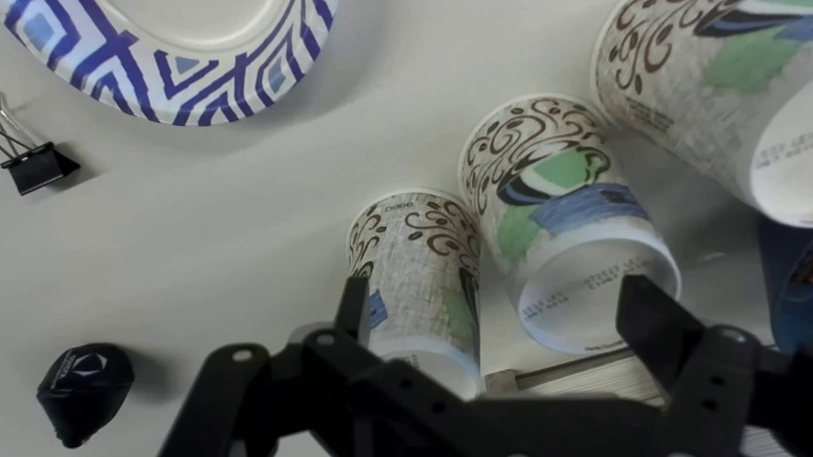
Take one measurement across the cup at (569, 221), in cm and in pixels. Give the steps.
Actual span: about 5.9 cm
Endpoints: (496, 261), (630, 190)
Apparent span = sqrt((630 - 496)^2 + (261 - 190)^2) = 152 px
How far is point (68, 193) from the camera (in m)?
0.281
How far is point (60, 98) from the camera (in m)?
0.248
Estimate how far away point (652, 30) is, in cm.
19.3
